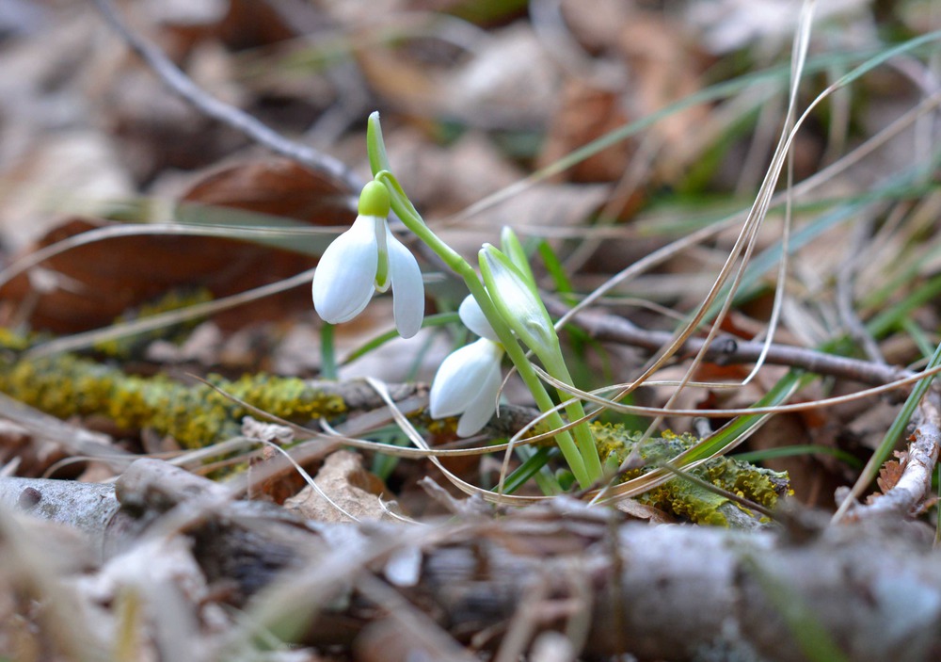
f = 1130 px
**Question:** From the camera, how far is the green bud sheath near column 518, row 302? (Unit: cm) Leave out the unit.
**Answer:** 19.4

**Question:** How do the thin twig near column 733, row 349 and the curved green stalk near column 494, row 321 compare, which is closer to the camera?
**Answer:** curved green stalk

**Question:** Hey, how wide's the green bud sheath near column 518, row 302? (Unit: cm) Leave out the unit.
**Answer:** 0.7

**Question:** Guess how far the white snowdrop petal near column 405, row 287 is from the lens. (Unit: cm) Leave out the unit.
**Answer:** 19.5

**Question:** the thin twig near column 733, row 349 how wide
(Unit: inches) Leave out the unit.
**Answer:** 0.2

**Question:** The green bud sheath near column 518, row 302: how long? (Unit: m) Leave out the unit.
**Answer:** 0.022

